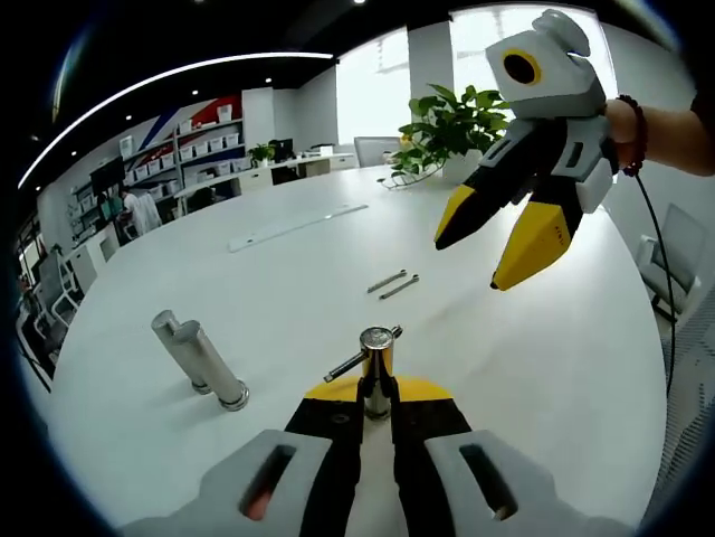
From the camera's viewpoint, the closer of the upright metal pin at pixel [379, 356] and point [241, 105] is the upright metal pin at pixel [379, 356].
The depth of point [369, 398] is 10.6 centimeters.
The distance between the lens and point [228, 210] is 60.1 centimeters.
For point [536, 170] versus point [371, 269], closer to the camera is point [536, 170].
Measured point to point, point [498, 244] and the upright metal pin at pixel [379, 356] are 30.3 centimeters apart.
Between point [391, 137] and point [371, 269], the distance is 182.1 centimeters.
